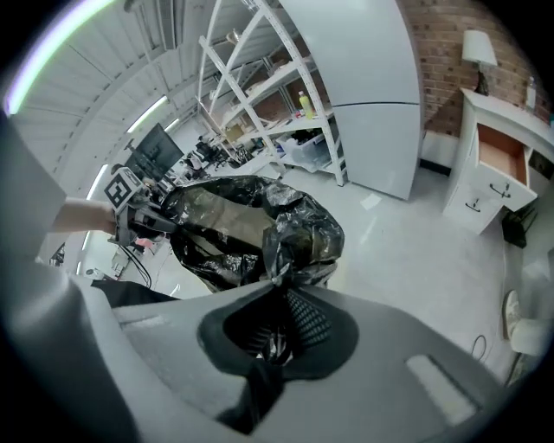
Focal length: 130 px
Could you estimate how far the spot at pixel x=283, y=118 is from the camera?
1.486 meters
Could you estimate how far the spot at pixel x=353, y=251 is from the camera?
0.786 meters
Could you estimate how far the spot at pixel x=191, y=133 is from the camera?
4.660 meters
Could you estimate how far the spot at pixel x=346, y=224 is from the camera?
0.924 meters
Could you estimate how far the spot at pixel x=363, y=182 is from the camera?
0.976 meters
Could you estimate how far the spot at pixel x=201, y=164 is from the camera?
3.986 meters
